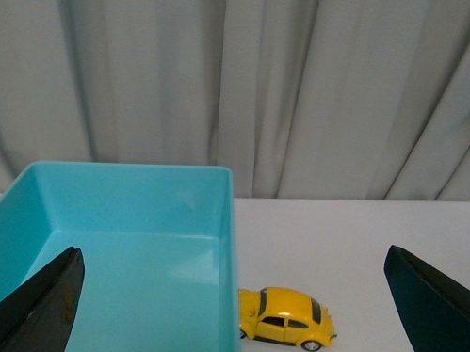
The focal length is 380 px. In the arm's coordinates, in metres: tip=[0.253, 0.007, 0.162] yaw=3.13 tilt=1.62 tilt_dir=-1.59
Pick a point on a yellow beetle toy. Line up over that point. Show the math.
Yellow beetle toy: at (284, 317)
Spot straight below the gripper: below the image
Gap right in the image ≈ 0.077 m
Gap up in the image ≈ 0.158 m
Image right, in the arm's axes = (cos(yaw), sin(yaw)) = (cos(3.13), sin(3.13)) = (-1.000, 0.012)
Image up, in the arm's axes = (-sin(yaw), cos(yaw)) = (-0.012, -1.000)
Move = gap right × image right + gap up × image up = 0.077 × (-1.000, 0.012) + 0.158 × (-0.012, -1.000) = (-0.079, -0.157) m
Goal = tip + move = (0.253, 0.007) + (-0.079, -0.157) = (0.174, -0.150) m
Length of the move = √((-0.079)² + (-0.157)²) = 0.176 m
Lined up already (within 0.02 m)? 0.176 ≥ 0.02, so no
